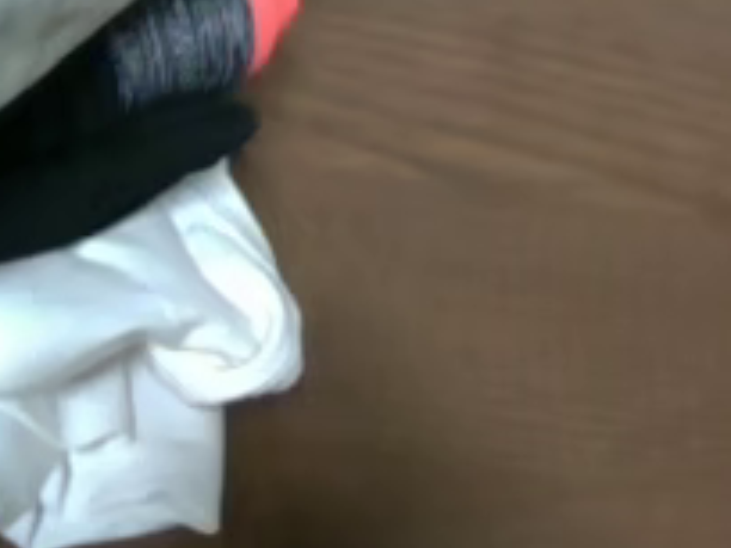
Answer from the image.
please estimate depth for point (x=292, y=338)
Somewhere near 29.0 centimetres.

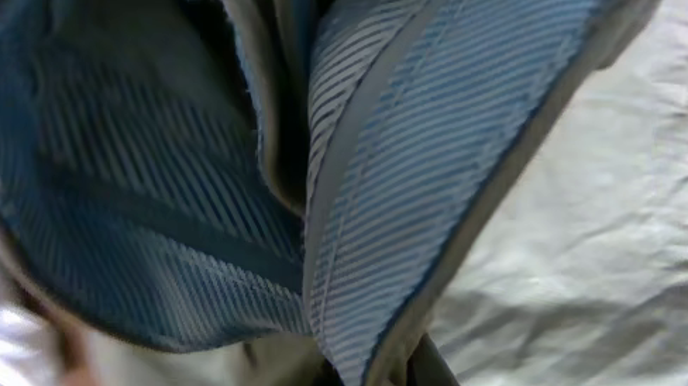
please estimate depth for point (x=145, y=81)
Somewhere near 23.4 centimetres.

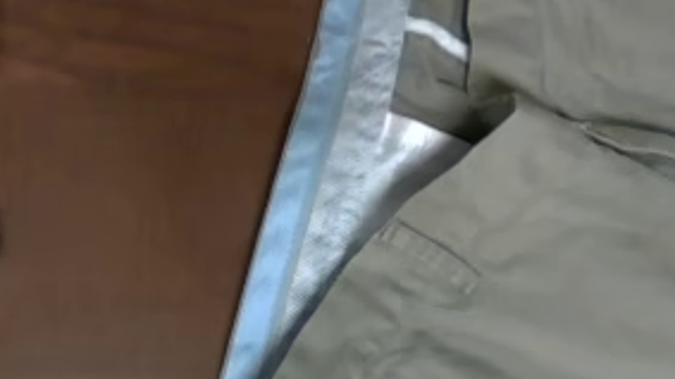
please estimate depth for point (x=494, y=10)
Somewhere near 40.1 centimetres.

